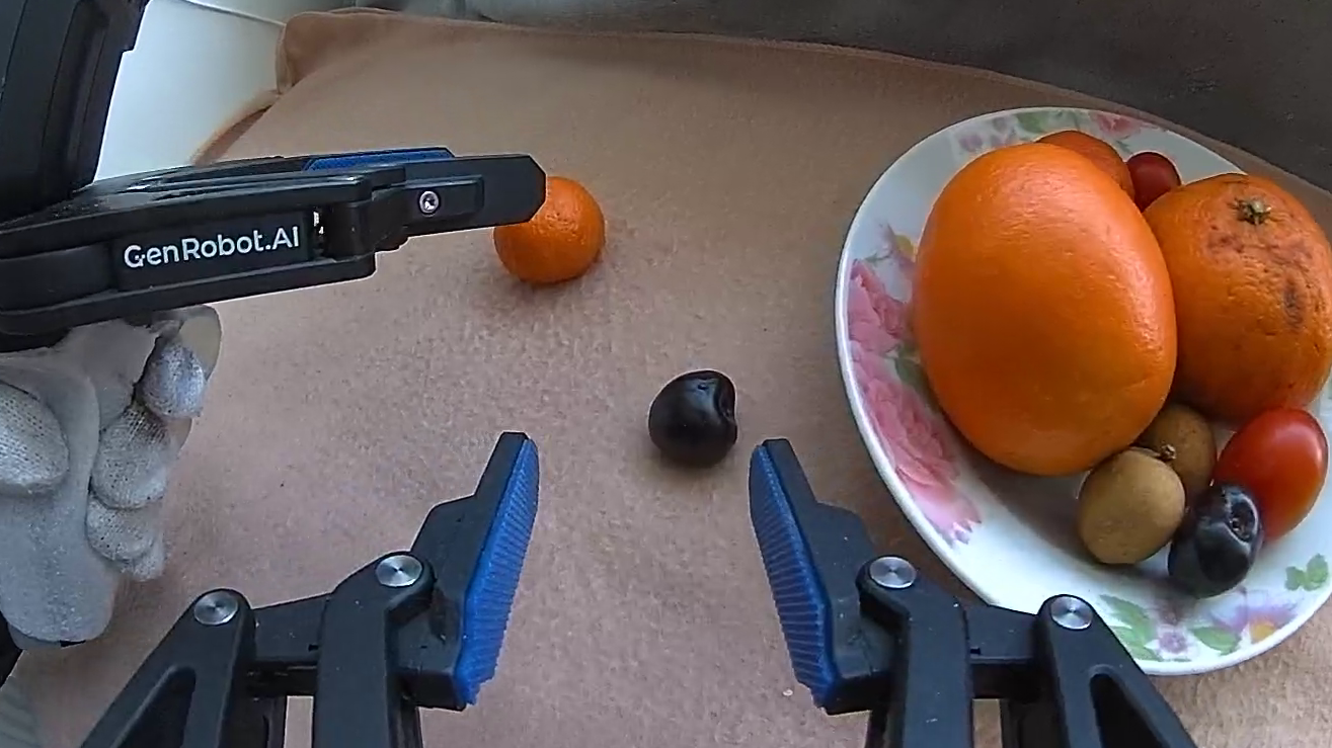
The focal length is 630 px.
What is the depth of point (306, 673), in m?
0.061
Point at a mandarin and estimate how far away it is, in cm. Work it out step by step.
Position in the image: (553, 244)
Opposite edges: (514, 277), (594, 199)
Size in pixels = √((594 - 514)² + (277 - 199)²) = 112 px
Physical size ≈ 3.7 cm
Depth = focal length · physical size / size in pixels = 630 · 3.7 / 112 = 20.8 cm
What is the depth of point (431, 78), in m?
0.343
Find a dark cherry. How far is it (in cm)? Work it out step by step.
Position in the image: (692, 416)
Opposite edges: (689, 371), (695, 468)
Size in pixels = √((695 - 689)² + (468 - 371)²) = 97 px
Physical size ≈ 2.5 cm
Depth = focal length · physical size / size in pixels = 630 · 2.5 / 97 = 16.2 cm
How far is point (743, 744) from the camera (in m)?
0.108
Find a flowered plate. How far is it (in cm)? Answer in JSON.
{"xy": [867, 305], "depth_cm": 14.7}
